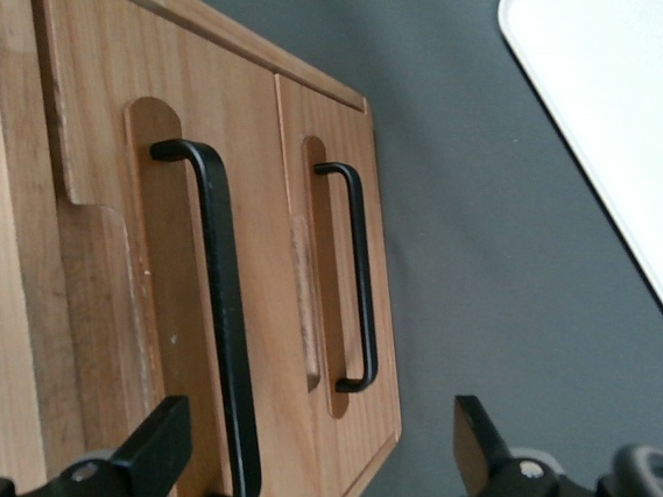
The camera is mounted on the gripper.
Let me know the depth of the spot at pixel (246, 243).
Depth: 9.4 inches.
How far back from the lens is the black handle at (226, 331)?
I'd say 7.2 inches.
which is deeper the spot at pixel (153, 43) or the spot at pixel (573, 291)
The farther one is the spot at pixel (573, 291).
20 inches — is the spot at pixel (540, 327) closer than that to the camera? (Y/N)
Y.
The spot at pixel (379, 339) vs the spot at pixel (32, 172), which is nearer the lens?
Looks like the spot at pixel (32, 172).
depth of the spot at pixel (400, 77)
Somewhere near 16.6 inches.
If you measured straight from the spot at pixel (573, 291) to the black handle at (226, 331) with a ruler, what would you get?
~12.2 inches
